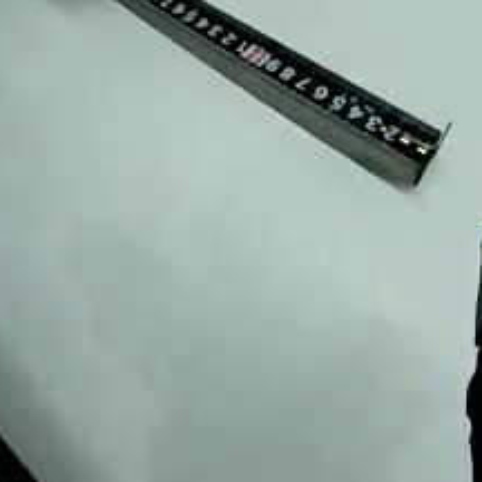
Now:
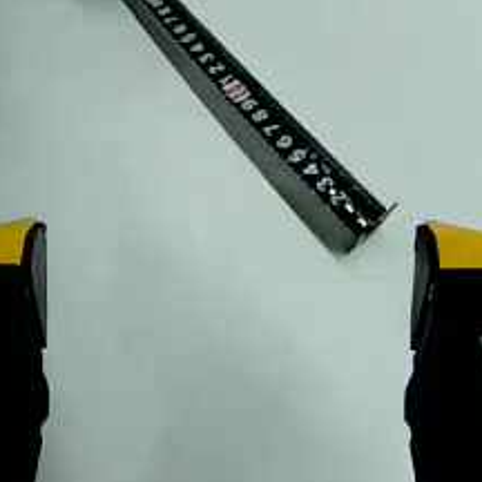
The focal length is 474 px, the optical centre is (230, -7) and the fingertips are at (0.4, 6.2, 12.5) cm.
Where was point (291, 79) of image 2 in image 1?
[304, 32]
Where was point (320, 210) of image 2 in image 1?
[376, 150]
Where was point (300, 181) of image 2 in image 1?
[349, 127]
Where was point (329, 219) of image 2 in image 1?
[387, 156]
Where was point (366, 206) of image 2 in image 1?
[420, 134]
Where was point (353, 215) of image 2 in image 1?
[411, 146]
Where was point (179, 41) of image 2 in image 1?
[182, 21]
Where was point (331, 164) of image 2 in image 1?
[374, 102]
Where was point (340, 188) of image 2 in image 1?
[389, 123]
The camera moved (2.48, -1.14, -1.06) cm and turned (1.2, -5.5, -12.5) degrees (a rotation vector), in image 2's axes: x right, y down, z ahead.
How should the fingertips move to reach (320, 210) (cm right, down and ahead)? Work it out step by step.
In image 1: (376, 150)
Lens distortion: significant, but it mostly cancels in the depth
Corrected for the turn = (376, 150) rotated by (-1.2, 5.5, 12.5) degrees = (388, 200)
Parallax in x = 388 - 320 = 68 px
Pixels from centre = 388 - 230 = 158 px
Depth = (focal length * move right - pixels from centre * move ahead) / parallax = (474 * 2.48 - 158 * (-1.06)) / 68 = (1175.52 - (-167.48)) / 68 = 1343 / 68 = 19.8 cm
Right of the camera ≈ 4.1 cm
Down from the camera ≈ 9.9 cm
Offset = (right, down, depth) - fingertips = (4.1, 9.9, 19.8) - (0.4, 6.2, 12.5) = (3.7, 3.7, 7.3) cm
Would the fingertips close on that exact spot? no
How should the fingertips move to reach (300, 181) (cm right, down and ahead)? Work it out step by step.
In image 1: (349, 127)
Lens distortion: significant, but it mostly cancels in the depth
Corrected for the turn = (349, 127) rotated by (-1.2, 5.5, 12.5) degrees = (365, 170)
Parallax in x = 365 - 300 = 65 px
Pixels from centre = 365 - 230 = 135 px
Depth = (focal length * move right - pixels from centre * move ahead) / parallax = (474 * 2.48 - 135 * (-1.06)) / 65 = (1175.52 - (-143.1)) / 65 = 1318.62 / 65 = 20.3 cm
Right of the camera ≈ 3.2 cm
Down from the camera ≈ 8.6 cm
Offset = (right, down, depth) - fingertips = (3.2, 8.6, 20.3) - (0.4, 6.2, 12.5) = (2.8, 2.4, 7.8) cm
Would the fingertips close on that exact spot? no
